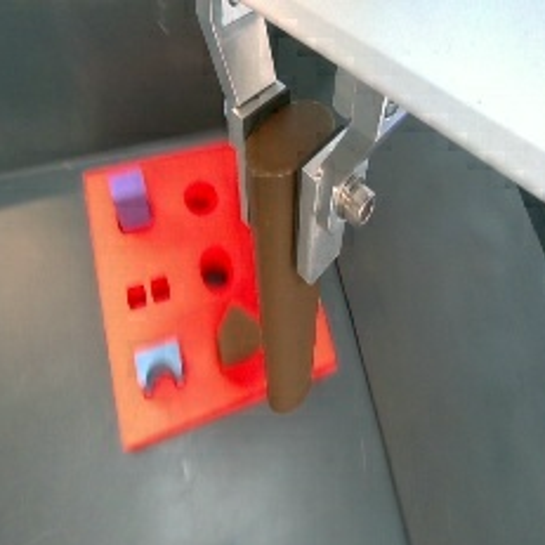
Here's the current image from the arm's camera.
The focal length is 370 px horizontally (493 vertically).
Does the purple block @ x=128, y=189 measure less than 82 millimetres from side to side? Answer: yes
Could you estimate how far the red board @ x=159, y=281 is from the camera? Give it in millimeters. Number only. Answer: 399
